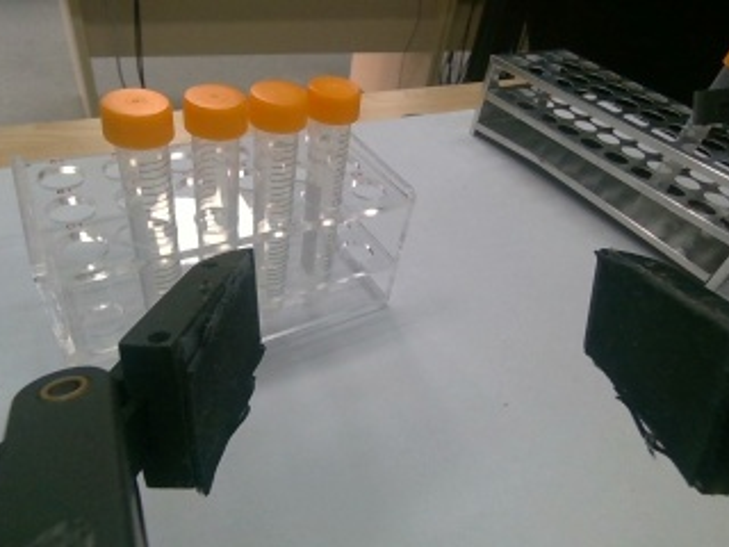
<question>Which one is more distant from the lens: the spot at pixel 632,115 or the spot at pixel 110,484? Answer in a sentence.</question>
<answer>Of the spot at pixel 632,115 and the spot at pixel 110,484, the one farther from the camera is the spot at pixel 632,115.</answer>
<question>the depth at the spot at pixel 591,491? [millimeters] Answer in a sentence.</question>
<answer>Looking through the camera, the spot at pixel 591,491 is about 209 millimetres away.</answer>
<question>Length of the straight line joining the spot at pixel 632,115 and the spot at pixel 130,83? [millimeters] Answer in a sentence.</question>
<answer>Taking depth into account, the spot at pixel 632,115 and the spot at pixel 130,83 are 1398 millimetres apart.</answer>
